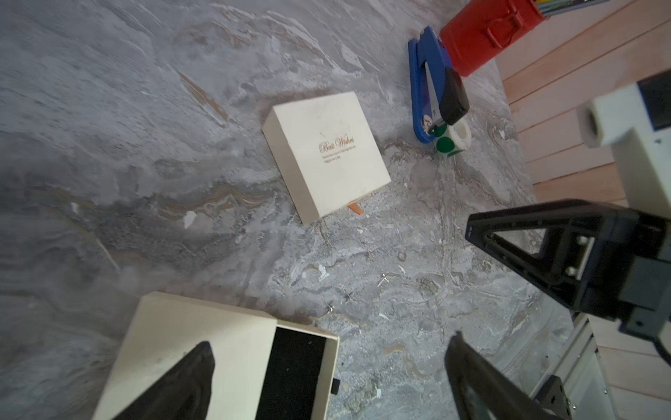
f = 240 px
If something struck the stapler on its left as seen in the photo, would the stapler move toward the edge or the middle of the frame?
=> the edge
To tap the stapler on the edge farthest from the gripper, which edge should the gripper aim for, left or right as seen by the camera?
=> right
